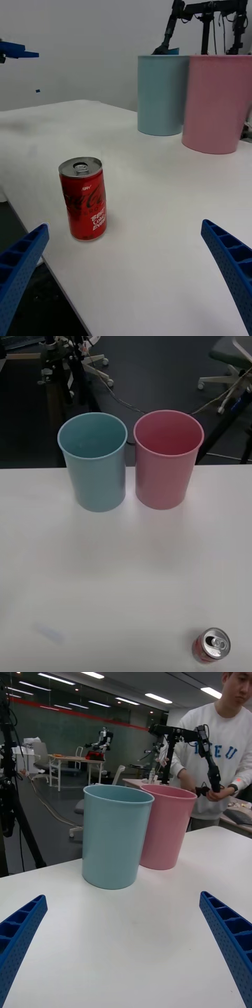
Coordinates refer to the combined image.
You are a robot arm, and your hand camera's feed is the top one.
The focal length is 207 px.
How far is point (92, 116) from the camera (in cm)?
83.2
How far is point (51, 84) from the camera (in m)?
1.52
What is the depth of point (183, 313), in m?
0.20
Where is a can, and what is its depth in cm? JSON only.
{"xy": [83, 200], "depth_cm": 24.1}
